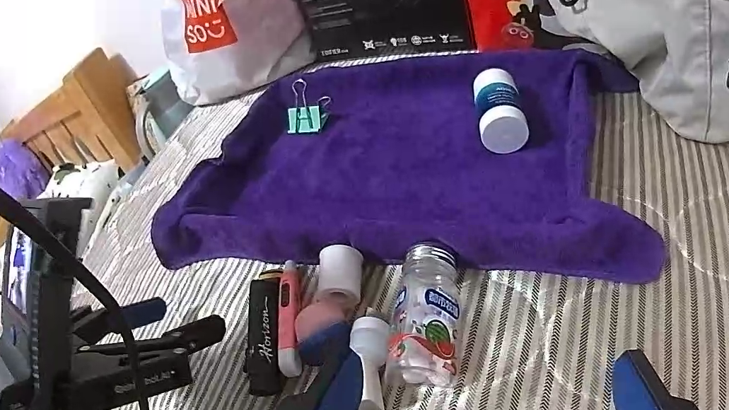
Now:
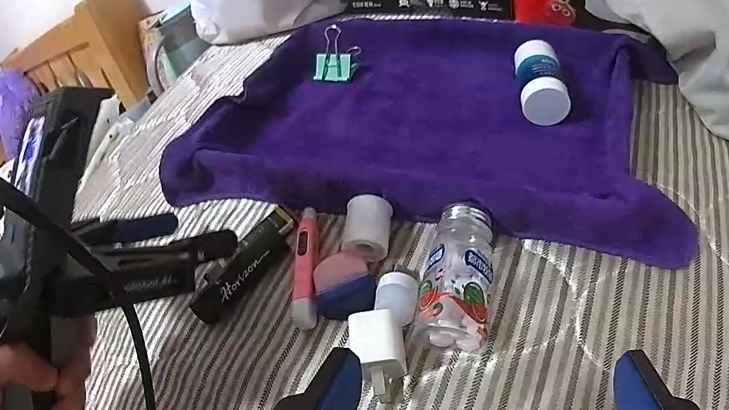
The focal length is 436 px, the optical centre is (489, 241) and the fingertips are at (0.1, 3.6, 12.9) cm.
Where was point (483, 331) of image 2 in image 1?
[452, 366]
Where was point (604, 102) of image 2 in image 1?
[564, 122]
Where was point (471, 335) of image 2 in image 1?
[439, 372]
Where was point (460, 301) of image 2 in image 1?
[422, 340]
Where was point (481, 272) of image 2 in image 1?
[443, 309]
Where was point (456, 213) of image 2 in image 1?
[419, 253]
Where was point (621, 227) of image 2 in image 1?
[583, 250]
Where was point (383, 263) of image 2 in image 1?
[358, 308]
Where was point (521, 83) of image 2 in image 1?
[479, 114]
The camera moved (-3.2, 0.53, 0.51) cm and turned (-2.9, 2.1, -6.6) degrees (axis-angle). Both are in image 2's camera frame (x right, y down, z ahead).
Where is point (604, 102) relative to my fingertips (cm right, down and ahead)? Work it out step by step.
Match in image 1: (564, 122)
Lens distortion: too large to triangulate
Depth ~ 33.2 cm
Right of the camera ~ 9.3 cm
Down from the camera ~ -11.2 cm
From the fingertips = (right, down, depth) - fingertips = (9.3, -11.2, 33.2) - (0.1, 3.6, 12.9) = (9.2, -14.8, 20.3) cm
Would closing now pinch that exact spot? no
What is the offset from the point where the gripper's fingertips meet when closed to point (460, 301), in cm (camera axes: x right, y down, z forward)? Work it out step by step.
Match in image 1: (422, 340)
Lens distortion: small
Corrected for the turn = (422, 340) rotated by (2.9, -2.1, 6.6) degrees = (397, 308)
Parallax in x = 397 - 460 = -63 px
Pixels from centre = 397 - 489 = -92 px
Depth = (focal length * move right - pixels from centre * move ahead) / parallax = (436 * (-3.2) - (-92) * 0.51) / (-63) = (-1395.2 - (-46.92)) / (-63) = -1348.28 / (-63) = 21.4 cm
Right of the camera = (x - centre x) * depth / focal length = (460 - 489) * 21.4 / 436 = -1.4 cm
Down from the camera = (y - centre y) * depth / focal length = (301 - 241) * 21.4 / 436 = 2.9 cm
From the fingertips = (right, down, depth) - fingertips = (-1.4, 2.9, 21.4) - (0.1, 3.6, 12.9) = (-1.5, -0.7, 8.5) cm
Would closing now pinch that exact spot? no
